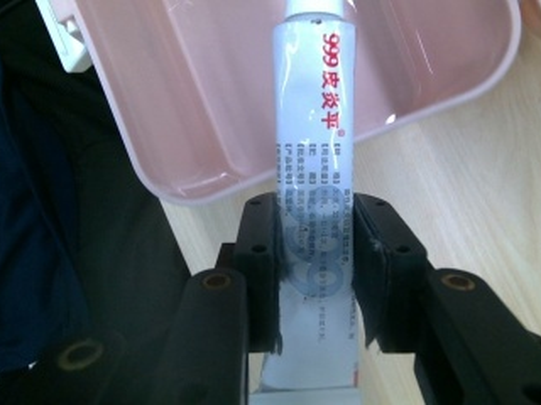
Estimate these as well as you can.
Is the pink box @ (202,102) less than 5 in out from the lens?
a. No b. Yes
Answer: a
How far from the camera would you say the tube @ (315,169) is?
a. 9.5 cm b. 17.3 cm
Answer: a
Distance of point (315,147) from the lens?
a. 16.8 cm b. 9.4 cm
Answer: b
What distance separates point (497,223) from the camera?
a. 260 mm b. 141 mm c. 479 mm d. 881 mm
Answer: a
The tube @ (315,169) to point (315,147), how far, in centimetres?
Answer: 0.6 cm
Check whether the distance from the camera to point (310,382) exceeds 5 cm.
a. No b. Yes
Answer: b
